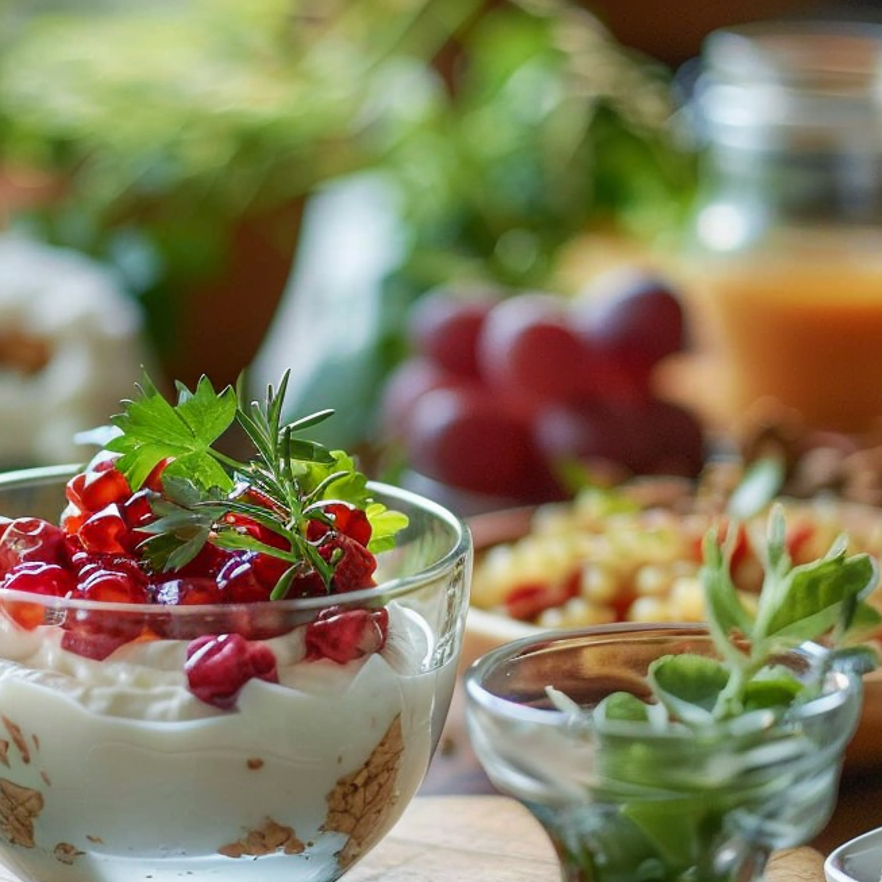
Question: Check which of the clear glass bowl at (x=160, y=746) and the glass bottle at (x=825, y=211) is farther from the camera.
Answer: the glass bottle

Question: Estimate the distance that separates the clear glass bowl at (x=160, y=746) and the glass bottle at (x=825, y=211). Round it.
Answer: around 0.55 metres

